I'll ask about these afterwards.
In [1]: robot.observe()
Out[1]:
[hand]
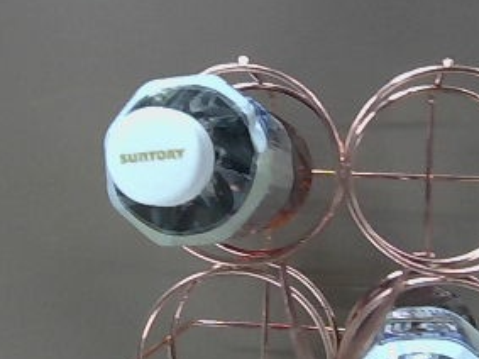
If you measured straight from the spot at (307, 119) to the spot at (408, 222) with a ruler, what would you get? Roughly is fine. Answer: 86 mm
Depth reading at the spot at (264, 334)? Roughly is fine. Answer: 473 mm
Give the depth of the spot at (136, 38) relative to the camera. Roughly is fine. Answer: 477 mm
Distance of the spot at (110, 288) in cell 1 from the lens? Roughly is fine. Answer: 483 mm
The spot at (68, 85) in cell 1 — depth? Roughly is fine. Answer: 481 mm
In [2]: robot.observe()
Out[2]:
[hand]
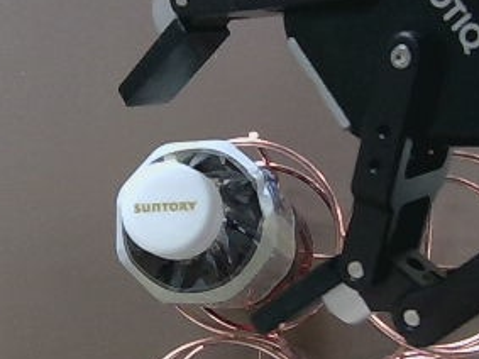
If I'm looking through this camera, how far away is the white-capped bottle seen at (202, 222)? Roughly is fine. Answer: 275 mm
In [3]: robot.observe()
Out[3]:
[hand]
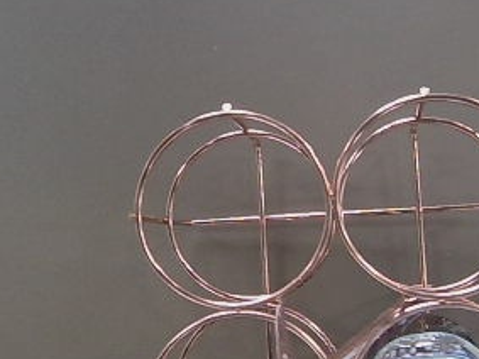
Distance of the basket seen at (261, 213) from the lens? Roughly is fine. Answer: 458 mm
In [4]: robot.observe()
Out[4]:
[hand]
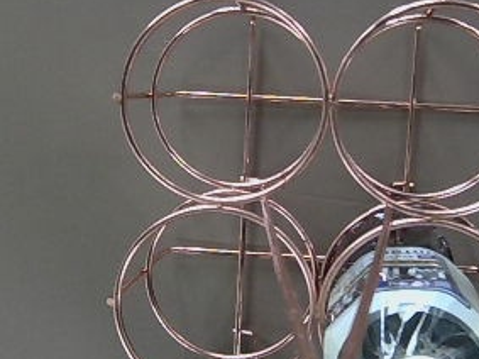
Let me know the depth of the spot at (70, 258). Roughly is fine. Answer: 460 mm
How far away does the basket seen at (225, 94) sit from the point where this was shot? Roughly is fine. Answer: 436 mm
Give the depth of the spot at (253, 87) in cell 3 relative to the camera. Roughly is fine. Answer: 472 mm
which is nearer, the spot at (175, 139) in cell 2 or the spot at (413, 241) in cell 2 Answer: The spot at (413, 241) in cell 2
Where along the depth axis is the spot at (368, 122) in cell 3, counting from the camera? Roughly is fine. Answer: 459 mm
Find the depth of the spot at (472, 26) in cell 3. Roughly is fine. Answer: 466 mm
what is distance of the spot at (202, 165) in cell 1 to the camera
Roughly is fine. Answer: 278 mm
